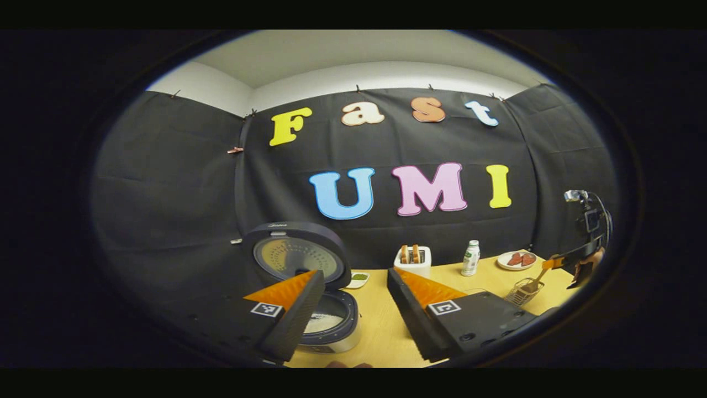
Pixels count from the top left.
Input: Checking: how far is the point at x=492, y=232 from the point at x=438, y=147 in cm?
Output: Roughly 55.4 cm
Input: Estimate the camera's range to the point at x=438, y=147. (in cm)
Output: Roughly 76.5 cm
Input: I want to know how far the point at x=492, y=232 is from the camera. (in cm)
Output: Roughly 64.0 cm
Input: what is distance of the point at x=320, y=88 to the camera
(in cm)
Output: Roughly 98.0 cm
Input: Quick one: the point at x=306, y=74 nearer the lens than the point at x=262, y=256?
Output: No
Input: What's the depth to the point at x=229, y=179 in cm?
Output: Roughly 92.6 cm
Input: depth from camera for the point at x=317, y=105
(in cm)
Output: Roughly 94.4 cm
